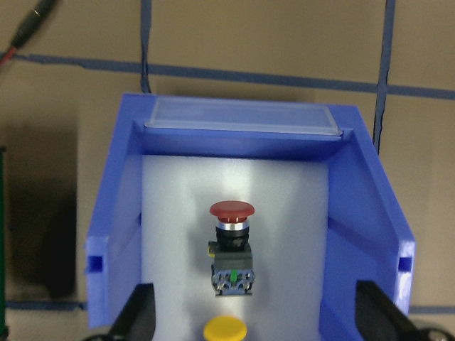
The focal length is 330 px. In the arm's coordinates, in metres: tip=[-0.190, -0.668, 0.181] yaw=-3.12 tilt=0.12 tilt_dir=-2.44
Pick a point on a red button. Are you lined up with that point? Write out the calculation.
Red button: pixel (231, 244)
Spot straight below the gripper: (230, 236)
Offset right in the image ≈ 0.001 m
Offset up in the image ≈ -0.008 m
Image right, in the arm's axes = (cos(yaw), sin(yaw)) = (cos(-3.12), sin(-3.12)) = (-1.000, -0.022)
Image up, in the arm's axes = (-sin(yaw), cos(yaw)) = (0.022, -1.000)
Move = offset right × image right + offset up × image up = 0.001 × (-1.000, -0.022) + (-0.008) × (0.022, -1.000) = (-0.001, 0.008) m
Goal = tip + move = (-0.190, -0.668) + (-0.001, 0.008) = (-0.191, -0.660) m
Length of the move = √((-0.001)² + 0.008²) = 0.008 m
Lined up (within 0.02 m)? 0.008 < 0.02, so yes
